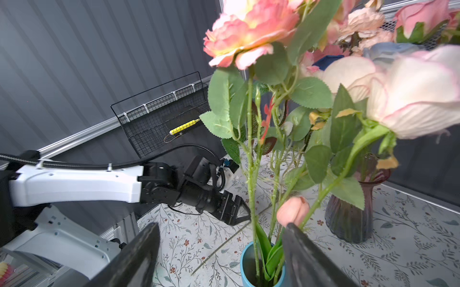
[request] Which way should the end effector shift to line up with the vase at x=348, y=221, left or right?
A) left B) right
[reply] B
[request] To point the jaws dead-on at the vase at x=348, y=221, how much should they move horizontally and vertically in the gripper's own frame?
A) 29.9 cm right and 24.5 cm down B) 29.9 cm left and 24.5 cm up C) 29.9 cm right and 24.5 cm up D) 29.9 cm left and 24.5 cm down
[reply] A
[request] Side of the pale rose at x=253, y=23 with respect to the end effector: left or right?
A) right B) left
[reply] A
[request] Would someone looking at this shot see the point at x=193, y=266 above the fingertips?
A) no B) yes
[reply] A
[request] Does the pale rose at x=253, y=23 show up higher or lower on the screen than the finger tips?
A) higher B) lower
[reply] A
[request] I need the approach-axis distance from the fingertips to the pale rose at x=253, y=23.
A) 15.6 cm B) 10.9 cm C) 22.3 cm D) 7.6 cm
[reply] D
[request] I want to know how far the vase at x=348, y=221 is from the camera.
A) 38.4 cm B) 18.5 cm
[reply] A
